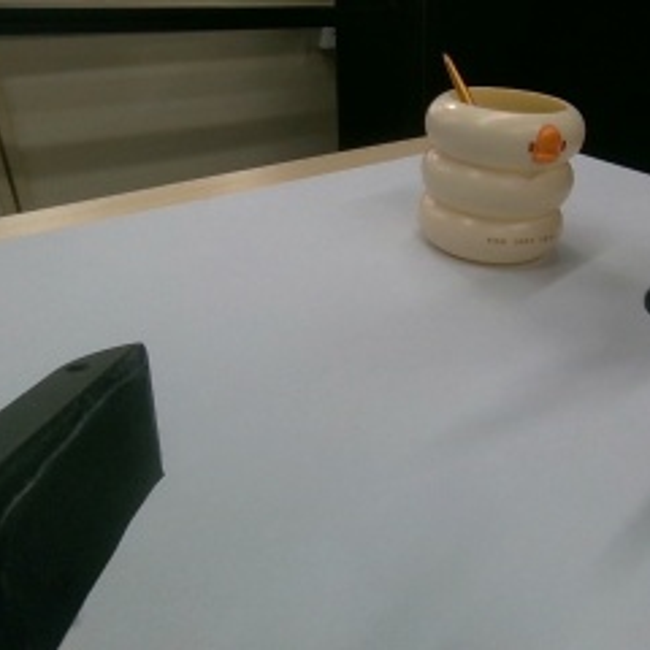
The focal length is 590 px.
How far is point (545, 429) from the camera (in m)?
0.26
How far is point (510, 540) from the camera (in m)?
0.21
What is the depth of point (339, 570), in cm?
19.3
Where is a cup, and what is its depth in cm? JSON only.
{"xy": [505, 139], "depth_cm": 34.4}
